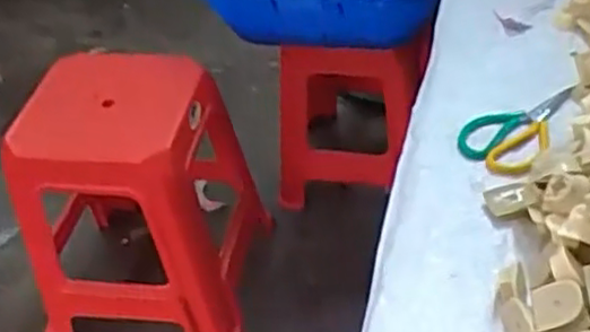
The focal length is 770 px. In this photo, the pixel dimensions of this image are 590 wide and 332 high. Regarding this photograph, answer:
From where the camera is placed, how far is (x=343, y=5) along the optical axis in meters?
1.351

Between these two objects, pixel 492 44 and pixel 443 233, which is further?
pixel 492 44

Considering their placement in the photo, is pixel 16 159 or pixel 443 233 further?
pixel 16 159

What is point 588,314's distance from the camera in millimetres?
665

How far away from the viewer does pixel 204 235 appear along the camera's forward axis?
145.4 cm

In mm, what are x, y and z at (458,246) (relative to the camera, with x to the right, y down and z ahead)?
(170, 84, 794)

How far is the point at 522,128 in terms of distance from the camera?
0.932 m

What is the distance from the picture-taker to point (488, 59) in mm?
1143

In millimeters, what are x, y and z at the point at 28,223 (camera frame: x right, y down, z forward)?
(-476, 104, 1439)

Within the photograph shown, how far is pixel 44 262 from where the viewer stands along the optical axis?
148.8 centimetres

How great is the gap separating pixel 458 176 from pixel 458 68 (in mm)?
305

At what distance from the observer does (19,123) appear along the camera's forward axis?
1.302m

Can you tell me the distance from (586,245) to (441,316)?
0.153m

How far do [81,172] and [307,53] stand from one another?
0.494 meters

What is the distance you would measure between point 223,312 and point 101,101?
456 millimetres

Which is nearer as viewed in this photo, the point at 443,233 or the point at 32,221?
the point at 443,233

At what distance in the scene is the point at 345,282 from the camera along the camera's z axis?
164.7 centimetres

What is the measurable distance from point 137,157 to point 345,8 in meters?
0.434

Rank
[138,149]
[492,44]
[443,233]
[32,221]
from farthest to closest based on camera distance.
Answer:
[32,221] → [138,149] → [492,44] → [443,233]

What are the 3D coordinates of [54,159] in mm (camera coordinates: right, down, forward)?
(-388, -9, 1299)

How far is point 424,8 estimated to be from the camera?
1.299m

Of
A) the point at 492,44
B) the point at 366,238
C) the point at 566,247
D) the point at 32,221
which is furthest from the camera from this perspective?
the point at 366,238

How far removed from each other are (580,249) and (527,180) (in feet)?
0.477
